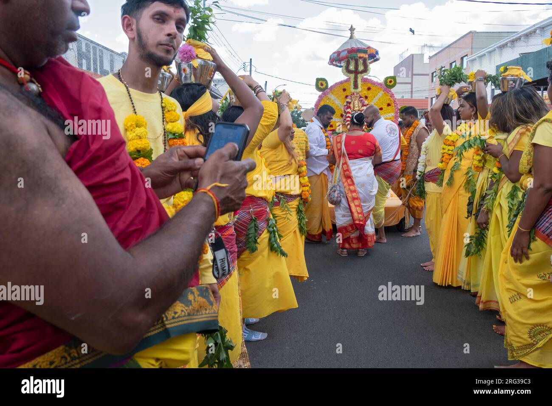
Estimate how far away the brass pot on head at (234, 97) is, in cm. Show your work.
Opposite edges: (229, 88), (239, 106)
Real size ≈ 18.7 cm
Apparent size = √((239 - 229)² + (106 - 88)²) = 21 px
Focal length ≈ 410 px
Depth = focal length × real size / apparent size = 410 × 18.7 / 21 = 365.1 cm
